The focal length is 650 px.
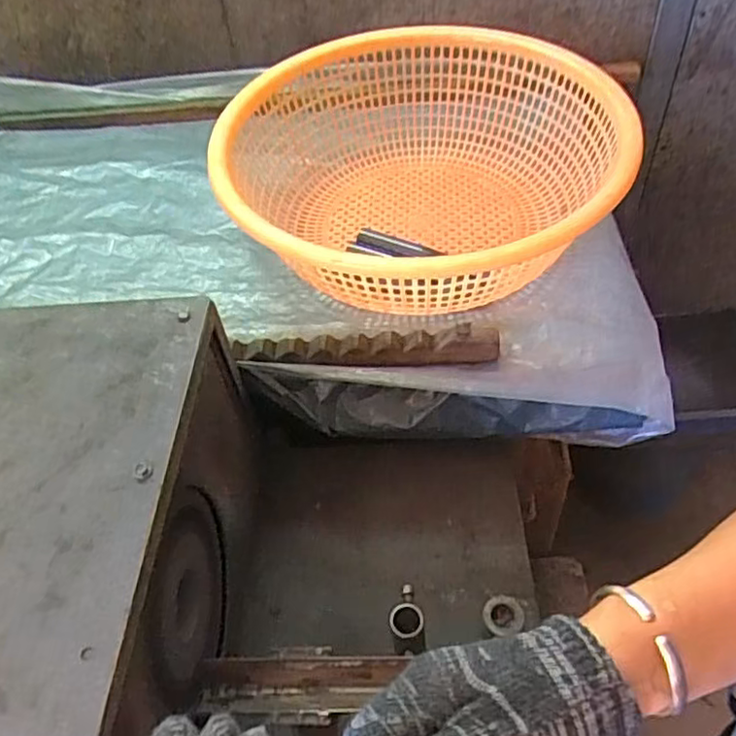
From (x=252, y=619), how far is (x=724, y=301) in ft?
3.58

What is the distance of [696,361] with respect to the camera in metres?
1.32

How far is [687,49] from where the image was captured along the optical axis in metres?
0.93

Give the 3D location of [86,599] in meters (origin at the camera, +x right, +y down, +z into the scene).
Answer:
(-0.161, 0.132, 0.372)

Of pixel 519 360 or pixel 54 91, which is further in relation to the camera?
pixel 54 91

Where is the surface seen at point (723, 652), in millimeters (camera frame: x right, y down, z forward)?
(171, 136, 313)

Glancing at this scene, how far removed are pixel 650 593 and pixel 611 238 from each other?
17.88 inches

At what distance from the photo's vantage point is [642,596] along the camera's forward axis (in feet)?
1.06

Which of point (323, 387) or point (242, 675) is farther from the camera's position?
point (323, 387)

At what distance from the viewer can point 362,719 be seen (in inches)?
11.34

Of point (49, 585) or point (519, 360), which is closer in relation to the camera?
point (49, 585)

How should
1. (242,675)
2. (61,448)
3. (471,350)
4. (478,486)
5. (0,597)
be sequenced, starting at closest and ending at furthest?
(0,597)
(61,448)
(242,675)
(471,350)
(478,486)

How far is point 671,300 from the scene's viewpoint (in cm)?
124.0

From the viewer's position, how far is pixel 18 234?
768 mm

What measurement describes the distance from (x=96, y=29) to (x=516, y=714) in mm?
993

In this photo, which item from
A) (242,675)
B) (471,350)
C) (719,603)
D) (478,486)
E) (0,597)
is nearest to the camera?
(719,603)

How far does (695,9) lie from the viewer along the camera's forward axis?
90.0 cm

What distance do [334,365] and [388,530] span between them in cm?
17.1

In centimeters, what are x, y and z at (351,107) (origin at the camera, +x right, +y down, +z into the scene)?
(-2.0, -32.3, 80.7)

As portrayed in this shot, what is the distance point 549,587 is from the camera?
114.8 centimetres

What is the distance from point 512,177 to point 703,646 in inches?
22.94

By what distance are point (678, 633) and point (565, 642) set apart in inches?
2.32

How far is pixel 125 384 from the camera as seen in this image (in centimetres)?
48.1
